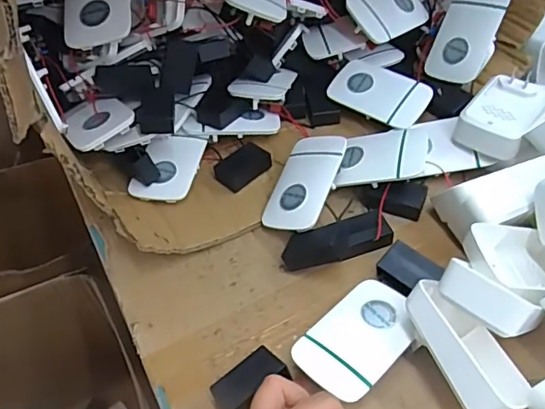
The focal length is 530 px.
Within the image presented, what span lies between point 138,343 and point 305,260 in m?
0.144

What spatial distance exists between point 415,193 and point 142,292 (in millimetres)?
248

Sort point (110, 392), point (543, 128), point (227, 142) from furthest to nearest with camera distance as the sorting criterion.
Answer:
1. point (110, 392)
2. point (227, 142)
3. point (543, 128)

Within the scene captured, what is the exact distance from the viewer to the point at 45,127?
36.6cm

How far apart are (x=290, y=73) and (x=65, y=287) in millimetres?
581

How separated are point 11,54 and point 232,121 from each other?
0.249m

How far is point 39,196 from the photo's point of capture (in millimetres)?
1173

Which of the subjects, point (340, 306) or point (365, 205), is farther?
point (365, 205)

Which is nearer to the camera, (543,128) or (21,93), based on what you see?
(21,93)

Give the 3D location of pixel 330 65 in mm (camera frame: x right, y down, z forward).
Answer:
(62, -147, 556)

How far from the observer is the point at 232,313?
41.3 cm

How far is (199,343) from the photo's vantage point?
0.399 m

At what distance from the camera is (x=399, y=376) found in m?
0.371

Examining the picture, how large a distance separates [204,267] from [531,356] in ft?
0.841

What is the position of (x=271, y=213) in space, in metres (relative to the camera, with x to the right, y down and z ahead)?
(-0.001, 0.008, 0.455)

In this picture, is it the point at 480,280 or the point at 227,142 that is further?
the point at 227,142

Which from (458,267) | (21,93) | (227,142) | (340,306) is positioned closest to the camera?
(21,93)

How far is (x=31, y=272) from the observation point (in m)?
0.927

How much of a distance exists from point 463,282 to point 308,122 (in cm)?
26.2

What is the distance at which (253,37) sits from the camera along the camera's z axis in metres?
0.549

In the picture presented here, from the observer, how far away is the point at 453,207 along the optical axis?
0.409 meters

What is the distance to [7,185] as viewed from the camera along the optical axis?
1127 mm

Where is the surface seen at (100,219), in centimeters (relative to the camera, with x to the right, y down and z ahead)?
(-16.0, 1.4, 48.8)
